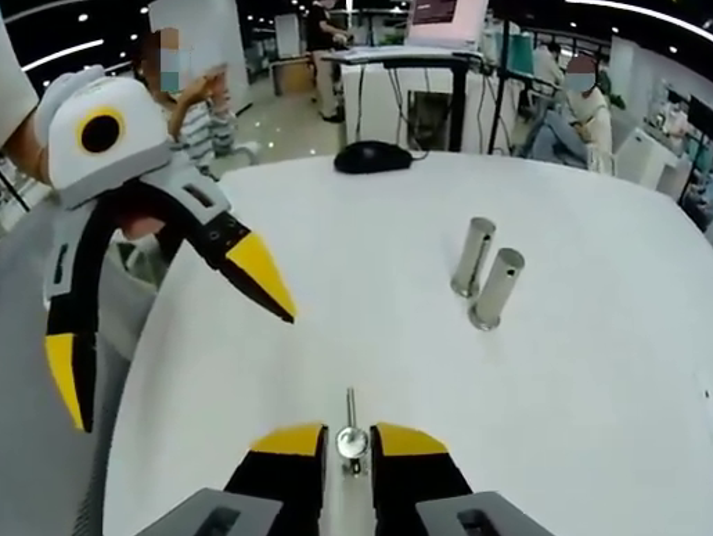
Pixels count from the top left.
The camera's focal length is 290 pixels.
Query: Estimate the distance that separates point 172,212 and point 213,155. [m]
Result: approximately 0.874 meters
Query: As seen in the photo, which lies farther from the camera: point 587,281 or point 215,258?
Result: point 587,281
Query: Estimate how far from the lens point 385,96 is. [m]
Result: approximately 1.661 meters
